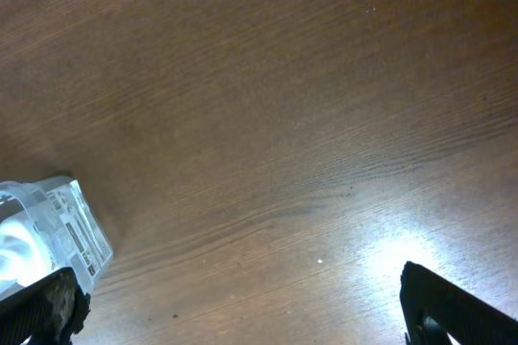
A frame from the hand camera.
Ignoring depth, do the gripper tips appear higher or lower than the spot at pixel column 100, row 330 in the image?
higher
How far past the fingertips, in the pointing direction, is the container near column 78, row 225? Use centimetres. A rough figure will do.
18
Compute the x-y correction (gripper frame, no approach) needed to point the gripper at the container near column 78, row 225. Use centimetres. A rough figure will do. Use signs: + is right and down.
[-15, 10]
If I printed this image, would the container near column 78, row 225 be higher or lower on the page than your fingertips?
higher
